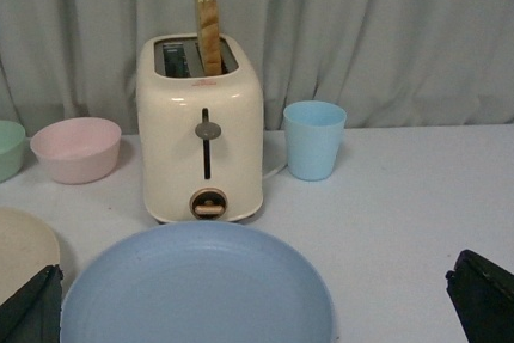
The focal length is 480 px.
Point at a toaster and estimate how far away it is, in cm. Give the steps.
Location: (201, 122)
Opposite edges: (139, 128), (262, 126)
Span in the image = sqrt((262 - 139)^2 + (128 - 126)^2) = 123 px
Physical span: about 12.5 cm
Depth = focal length * physical span / span in the image = 480 * 12.5 / 123 = 48.8 cm
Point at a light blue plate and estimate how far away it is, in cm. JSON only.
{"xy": [199, 325], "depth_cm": 41.1}
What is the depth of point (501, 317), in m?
0.084
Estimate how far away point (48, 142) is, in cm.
65.9
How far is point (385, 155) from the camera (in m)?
0.666
